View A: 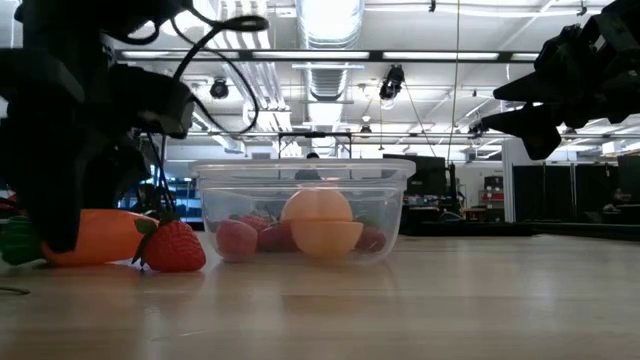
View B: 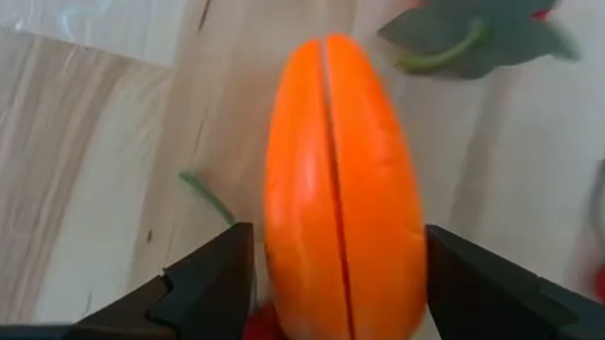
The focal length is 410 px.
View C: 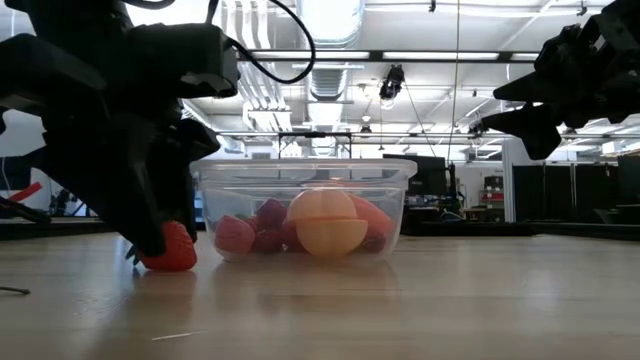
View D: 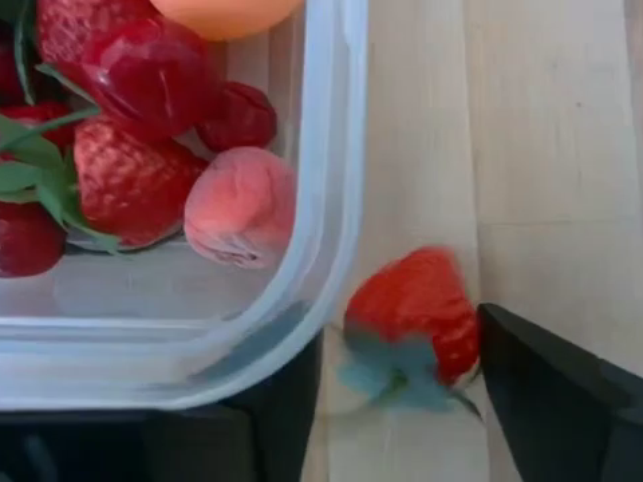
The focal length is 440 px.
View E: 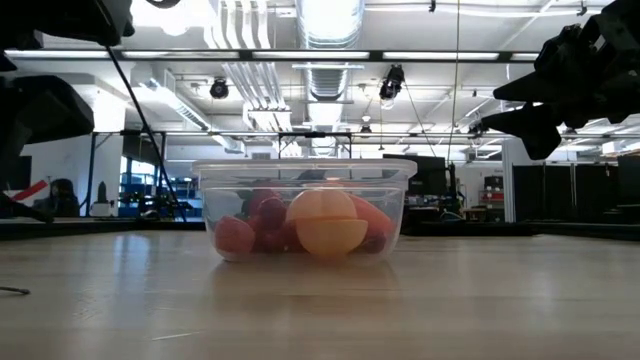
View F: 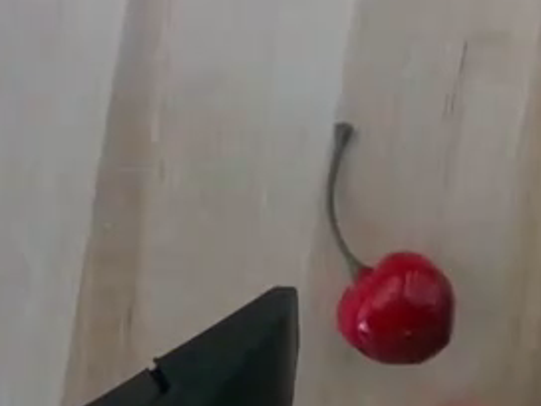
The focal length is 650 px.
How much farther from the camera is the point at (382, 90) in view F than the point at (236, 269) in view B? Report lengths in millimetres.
47 mm
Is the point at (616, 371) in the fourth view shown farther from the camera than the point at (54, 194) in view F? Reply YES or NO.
NO
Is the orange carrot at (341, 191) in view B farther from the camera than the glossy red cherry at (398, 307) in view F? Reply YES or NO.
NO
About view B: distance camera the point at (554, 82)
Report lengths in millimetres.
about 117 mm
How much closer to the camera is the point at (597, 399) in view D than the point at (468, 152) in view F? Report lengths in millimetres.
78 mm
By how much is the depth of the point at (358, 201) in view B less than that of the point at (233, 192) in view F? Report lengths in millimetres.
48 mm
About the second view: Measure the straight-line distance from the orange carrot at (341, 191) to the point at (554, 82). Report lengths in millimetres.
about 77 mm
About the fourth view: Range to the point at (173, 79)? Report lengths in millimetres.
about 95 mm
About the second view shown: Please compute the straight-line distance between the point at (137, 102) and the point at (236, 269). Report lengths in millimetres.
about 46 mm
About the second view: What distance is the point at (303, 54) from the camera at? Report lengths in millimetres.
about 94 mm
